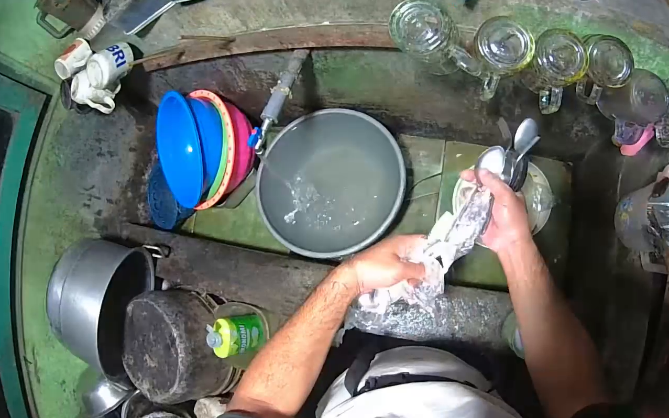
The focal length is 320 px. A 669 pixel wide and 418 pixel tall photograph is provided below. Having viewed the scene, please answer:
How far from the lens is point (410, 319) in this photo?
25.05 inches

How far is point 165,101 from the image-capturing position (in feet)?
2.57

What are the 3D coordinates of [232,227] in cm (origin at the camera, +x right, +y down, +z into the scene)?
(-34.3, 5.7, 103.8)

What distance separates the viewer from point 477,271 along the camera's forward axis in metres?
0.85

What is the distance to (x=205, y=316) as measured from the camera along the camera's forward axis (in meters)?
0.73

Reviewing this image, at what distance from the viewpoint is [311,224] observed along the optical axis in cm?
79.1

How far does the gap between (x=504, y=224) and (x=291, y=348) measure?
12.93 inches

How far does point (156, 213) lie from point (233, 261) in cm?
51.8

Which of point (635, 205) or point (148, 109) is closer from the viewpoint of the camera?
point (635, 205)

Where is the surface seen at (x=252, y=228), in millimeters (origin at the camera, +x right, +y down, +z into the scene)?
(-265, 59, 1019)

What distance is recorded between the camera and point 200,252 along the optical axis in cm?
81.1

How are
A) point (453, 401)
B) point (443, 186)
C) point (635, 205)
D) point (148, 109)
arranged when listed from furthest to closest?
point (148, 109) → point (443, 186) → point (635, 205) → point (453, 401)

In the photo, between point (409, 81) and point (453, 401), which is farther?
point (409, 81)

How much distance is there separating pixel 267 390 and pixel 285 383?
2.6 centimetres

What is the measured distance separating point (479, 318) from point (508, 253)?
0.28m

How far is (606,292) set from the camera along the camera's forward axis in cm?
51.3

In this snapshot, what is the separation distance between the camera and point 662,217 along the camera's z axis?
0.39 m

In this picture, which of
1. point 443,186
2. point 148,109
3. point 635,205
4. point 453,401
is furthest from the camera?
point 148,109

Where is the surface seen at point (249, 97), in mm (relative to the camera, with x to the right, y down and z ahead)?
(-246, -311, 848)

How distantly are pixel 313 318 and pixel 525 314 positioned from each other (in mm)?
286

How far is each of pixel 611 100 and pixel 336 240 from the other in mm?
652

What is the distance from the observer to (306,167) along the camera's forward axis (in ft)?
2.65
